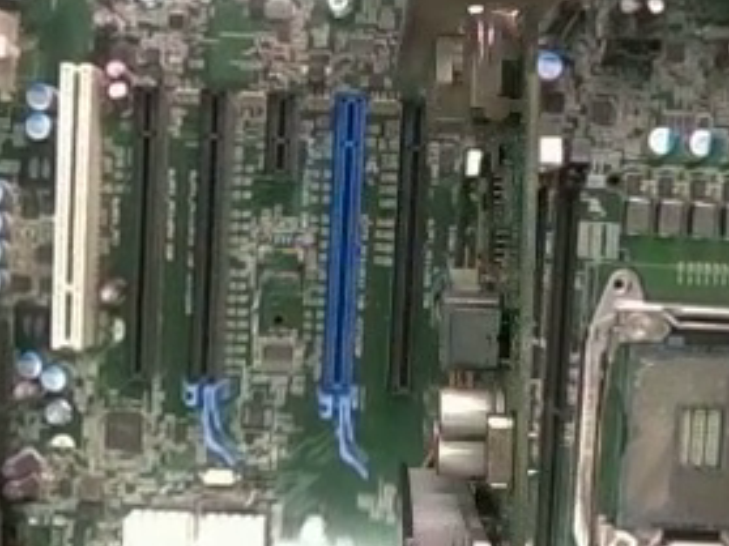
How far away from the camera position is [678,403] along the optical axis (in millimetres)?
320

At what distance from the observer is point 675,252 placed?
320mm

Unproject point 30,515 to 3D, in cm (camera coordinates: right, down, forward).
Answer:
(-10.6, 7.7, 32.8)

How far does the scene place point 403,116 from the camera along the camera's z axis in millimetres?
316

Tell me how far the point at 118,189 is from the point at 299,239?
0.190ft

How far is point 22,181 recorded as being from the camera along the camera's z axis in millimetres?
323

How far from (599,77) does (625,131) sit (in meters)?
0.019

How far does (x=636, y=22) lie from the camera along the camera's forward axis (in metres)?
0.316

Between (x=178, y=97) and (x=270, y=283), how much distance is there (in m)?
0.064

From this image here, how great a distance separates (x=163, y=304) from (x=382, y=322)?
0.069m

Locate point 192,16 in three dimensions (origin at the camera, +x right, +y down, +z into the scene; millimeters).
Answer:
(-53, -79, 322)

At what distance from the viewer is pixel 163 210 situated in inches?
12.69

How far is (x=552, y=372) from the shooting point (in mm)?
321

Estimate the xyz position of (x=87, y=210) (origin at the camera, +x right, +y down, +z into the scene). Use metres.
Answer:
(-0.083, -0.019, 0.313)

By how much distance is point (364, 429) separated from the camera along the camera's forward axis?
1.062 feet

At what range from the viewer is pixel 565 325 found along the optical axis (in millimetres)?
317

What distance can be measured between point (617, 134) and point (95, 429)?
188mm
